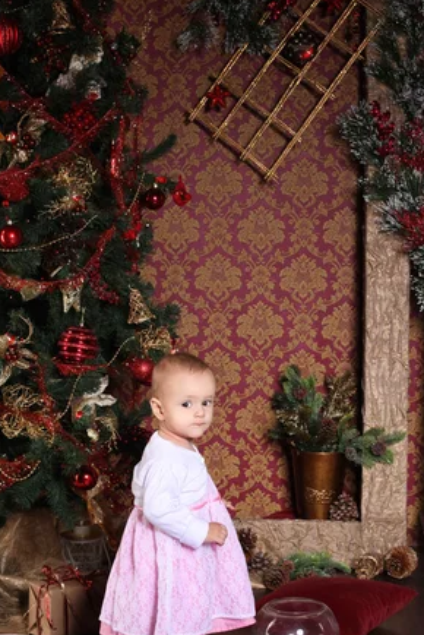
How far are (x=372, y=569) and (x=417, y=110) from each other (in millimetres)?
2096

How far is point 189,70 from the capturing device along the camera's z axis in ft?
17.6

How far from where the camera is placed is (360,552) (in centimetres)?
517

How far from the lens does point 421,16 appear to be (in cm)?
510

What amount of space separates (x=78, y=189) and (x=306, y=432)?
166 centimetres

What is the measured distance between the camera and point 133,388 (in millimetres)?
5224

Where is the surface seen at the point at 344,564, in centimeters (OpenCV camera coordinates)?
(60, 112, 503)

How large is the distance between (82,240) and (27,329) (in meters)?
0.43

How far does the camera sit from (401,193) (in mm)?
5014

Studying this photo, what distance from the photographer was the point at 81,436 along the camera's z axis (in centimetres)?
431

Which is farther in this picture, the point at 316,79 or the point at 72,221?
the point at 316,79

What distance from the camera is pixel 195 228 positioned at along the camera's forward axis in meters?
5.41

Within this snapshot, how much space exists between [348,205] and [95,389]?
1.75 meters

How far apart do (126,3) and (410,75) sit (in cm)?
142

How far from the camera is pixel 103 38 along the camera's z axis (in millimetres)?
4626

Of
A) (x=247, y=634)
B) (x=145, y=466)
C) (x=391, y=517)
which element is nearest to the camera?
(x=145, y=466)

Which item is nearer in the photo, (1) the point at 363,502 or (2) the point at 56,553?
(2) the point at 56,553

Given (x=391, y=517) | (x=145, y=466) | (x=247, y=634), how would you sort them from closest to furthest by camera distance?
(x=145, y=466)
(x=247, y=634)
(x=391, y=517)

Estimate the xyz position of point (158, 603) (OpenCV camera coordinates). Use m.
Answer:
(-0.15, 0.80, 3.09)

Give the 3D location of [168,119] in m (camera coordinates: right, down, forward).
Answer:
(-0.21, -0.97, 5.39)

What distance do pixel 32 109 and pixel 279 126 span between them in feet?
4.71

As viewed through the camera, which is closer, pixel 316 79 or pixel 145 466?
pixel 145 466

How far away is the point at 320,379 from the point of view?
5433 mm
